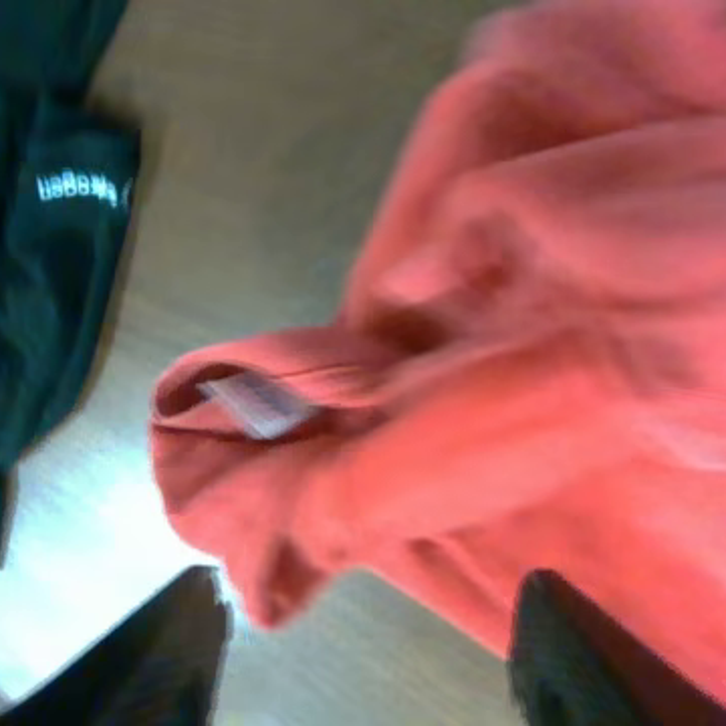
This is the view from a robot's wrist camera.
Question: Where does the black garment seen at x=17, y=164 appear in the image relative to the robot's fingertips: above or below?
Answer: above

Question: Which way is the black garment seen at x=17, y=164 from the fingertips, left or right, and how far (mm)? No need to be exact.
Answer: left: 217 mm

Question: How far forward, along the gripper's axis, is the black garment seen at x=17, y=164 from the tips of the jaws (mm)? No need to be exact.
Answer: 339 mm

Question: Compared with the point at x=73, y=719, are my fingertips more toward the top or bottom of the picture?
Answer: top

